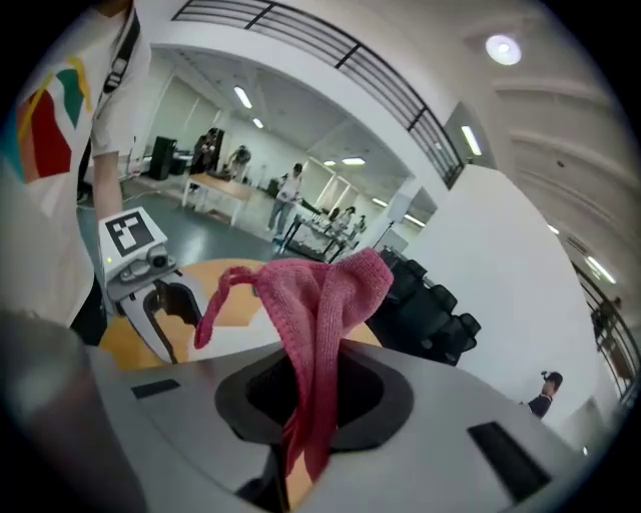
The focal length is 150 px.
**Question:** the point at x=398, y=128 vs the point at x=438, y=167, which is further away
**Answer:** That would be the point at x=438, y=167.

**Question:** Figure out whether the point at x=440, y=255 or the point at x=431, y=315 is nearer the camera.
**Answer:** The point at x=431, y=315 is the nearer one.

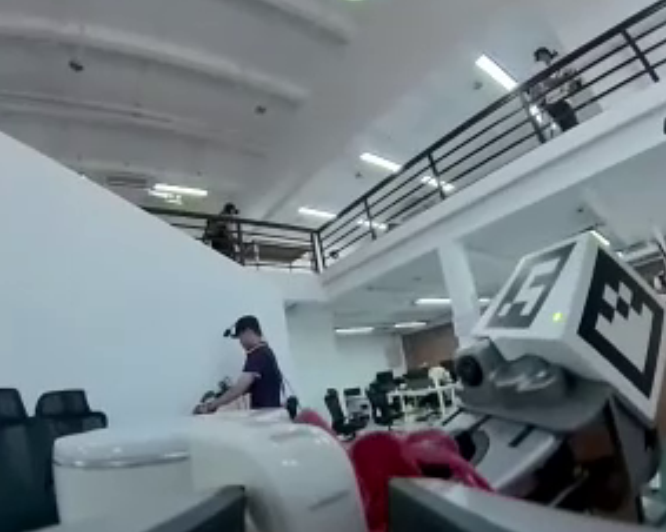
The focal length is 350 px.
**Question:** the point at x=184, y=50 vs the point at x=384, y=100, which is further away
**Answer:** That would be the point at x=384, y=100.

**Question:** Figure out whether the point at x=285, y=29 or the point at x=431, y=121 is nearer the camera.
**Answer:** The point at x=285, y=29 is the nearer one.

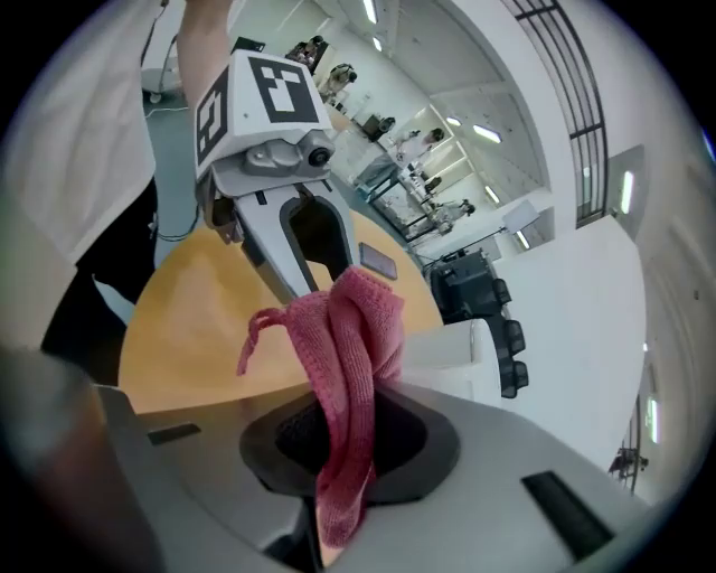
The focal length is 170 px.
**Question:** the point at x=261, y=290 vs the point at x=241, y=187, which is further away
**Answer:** That would be the point at x=261, y=290.

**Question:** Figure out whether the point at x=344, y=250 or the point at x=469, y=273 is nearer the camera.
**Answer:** The point at x=344, y=250 is the nearer one.

